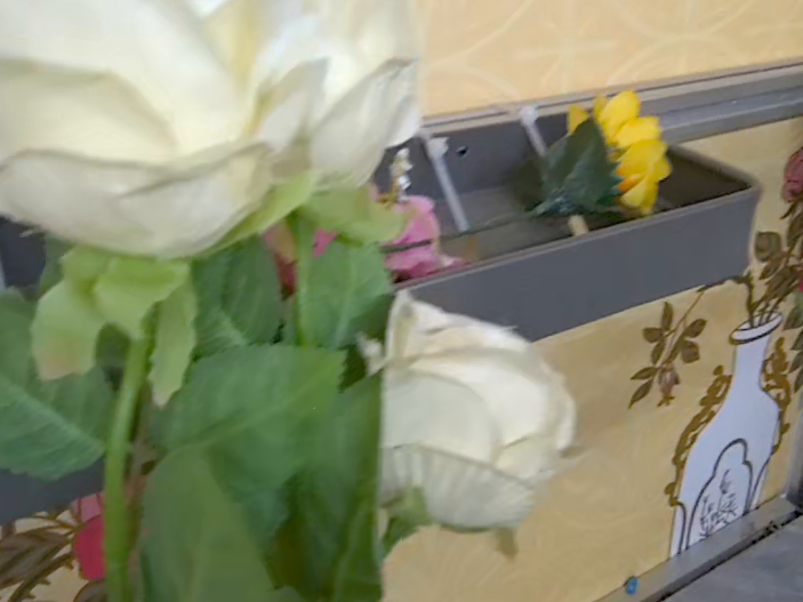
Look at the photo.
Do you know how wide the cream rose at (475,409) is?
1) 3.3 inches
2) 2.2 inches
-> 2
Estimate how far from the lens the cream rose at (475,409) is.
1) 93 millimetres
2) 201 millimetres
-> 2
